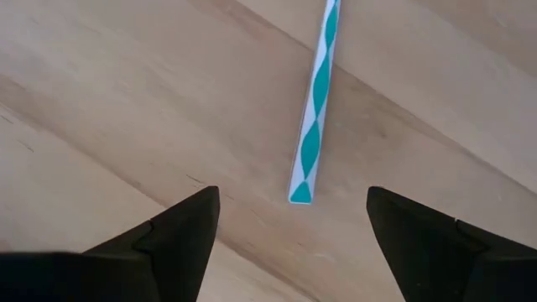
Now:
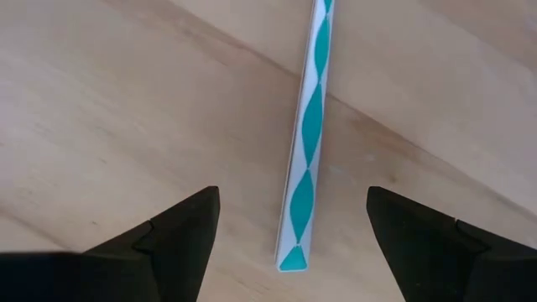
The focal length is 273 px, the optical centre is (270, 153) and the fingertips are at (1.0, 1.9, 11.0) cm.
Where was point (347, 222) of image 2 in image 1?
[346, 172]
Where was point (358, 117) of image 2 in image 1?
[358, 84]
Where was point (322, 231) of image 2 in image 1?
[325, 176]
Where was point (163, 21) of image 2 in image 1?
[215, 7]
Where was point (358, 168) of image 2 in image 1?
[356, 123]
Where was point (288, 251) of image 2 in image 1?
[297, 186]
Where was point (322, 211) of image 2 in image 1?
[326, 160]
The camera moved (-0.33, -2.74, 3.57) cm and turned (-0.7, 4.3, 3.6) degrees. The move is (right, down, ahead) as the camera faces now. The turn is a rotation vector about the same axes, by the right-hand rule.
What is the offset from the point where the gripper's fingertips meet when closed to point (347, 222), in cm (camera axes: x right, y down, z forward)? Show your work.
In image 1: (346, 172)
Lens distortion: small
Without the rotation = (346, 172) rotated by (0.7, -4.3, -3.6) degrees = (325, 164)
Parallax in y = 164 - 222 = -58 px
Pixels from centre = 164 - 153 = 11 px
Depth = (focal length * move down - pixels from centre * move ahead) / parallax = (273 * (-2.74) - 11 * 3.57) / (-58) = (-748.02 - 39.27) / (-58) = -787.29 / (-58) = 13.6 cm
Right of the camera = (x - centre x) * depth / focal length = (347 - 270) * 13.6 / 273 = 3.8 cm
Down from the camera = (y - centre y) * depth / focal length = (222 - 153) * 13.6 / 273 = 3.4 cm
From the fingertips = (right, down, depth) - fingertips = (3.8, 3.4, 13.6) - (1.0, 1.9, 11.0) = (2.8, 1.5, 2.6) cm
Between the fingers? no
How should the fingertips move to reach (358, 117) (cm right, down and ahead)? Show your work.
In image 1: (358, 84)
Lens distortion: small
Without the rotation = (358, 84) rotated by (0.7, -4.3, -3.6) degrees = (332, 77)
Parallax in y = 77 - 117 = -40 px
Pixels from centre = 77 - 153 = -76 px
Depth = (focal length * move down - pixels from centre * move ahead) / parallax = (273 * (-2.74) - (-76) * 3.57) / (-40) = (-748.02 - (-271.32)) / (-40) = -476.7 / (-40) = 11.9 cm
Right of the camera = (x - centre x) * depth / focal length = (358 - 270) * 11.9 / 273 = 3.8 cm
Down from the camera = (y - centre y) * depth / focal length = (117 - 153) * 11.9 / 273 = -1.6 cm
From the fingertips = (right, down, depth) - fingertips = (3.8, -1.6, 11.9) - (1.0, 1.9, 11.0) = (2.8, -3.5, 0.9) cm
Between the fingers? no
